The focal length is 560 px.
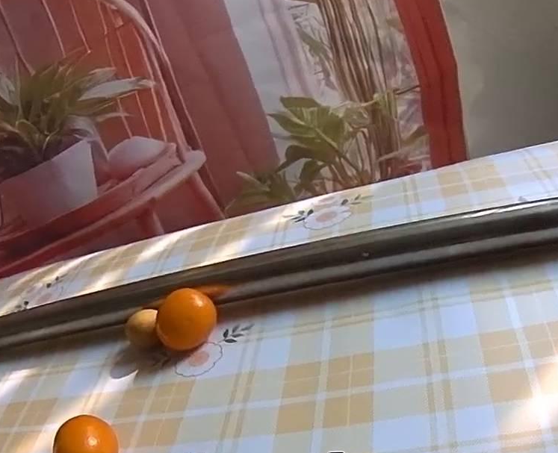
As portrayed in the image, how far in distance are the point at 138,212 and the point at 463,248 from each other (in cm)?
55.5

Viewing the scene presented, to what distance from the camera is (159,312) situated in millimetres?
330

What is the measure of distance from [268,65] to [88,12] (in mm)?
273

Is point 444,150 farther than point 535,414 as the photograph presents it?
Yes

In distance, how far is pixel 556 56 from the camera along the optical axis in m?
1.181

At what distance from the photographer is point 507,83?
4.048 feet

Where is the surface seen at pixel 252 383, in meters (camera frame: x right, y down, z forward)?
(-0.014, 0.083, 0.287)

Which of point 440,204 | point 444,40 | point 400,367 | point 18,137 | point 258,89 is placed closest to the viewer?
point 400,367

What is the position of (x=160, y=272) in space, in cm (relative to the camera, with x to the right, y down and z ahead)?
(-9.4, 3.5, 43.9)

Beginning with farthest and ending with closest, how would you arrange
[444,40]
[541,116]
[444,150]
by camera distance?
[541,116] → [444,150] → [444,40]

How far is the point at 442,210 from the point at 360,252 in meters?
0.094

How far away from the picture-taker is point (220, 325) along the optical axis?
346 millimetres

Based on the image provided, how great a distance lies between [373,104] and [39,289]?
608 mm

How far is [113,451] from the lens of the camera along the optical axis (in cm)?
25.5

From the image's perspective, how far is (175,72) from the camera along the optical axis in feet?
2.466

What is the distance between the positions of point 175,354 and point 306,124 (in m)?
0.589

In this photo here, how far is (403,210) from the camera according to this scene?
40.2 centimetres

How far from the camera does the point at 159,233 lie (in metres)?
0.796

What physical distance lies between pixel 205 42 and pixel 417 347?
0.609 m

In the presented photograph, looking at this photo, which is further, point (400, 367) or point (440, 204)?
point (440, 204)

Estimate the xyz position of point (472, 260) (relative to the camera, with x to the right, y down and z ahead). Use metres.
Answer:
(0.115, 0.017, 0.319)

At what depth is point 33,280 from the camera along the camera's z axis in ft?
1.712

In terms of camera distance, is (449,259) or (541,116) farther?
(541,116)
